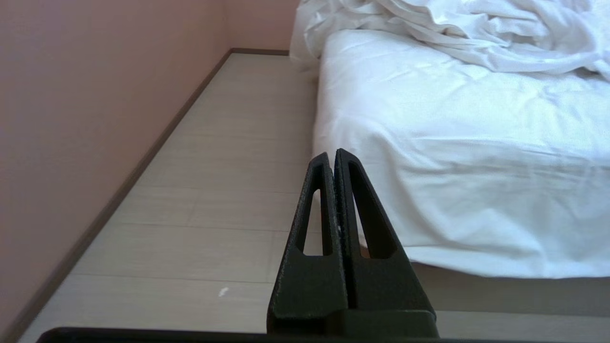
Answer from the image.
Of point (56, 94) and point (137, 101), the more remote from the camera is point (137, 101).
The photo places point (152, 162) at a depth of 128 centimetres.
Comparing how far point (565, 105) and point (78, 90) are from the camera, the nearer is point (565, 105).
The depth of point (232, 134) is 150 centimetres.
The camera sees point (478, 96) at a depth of 53 centimetres.
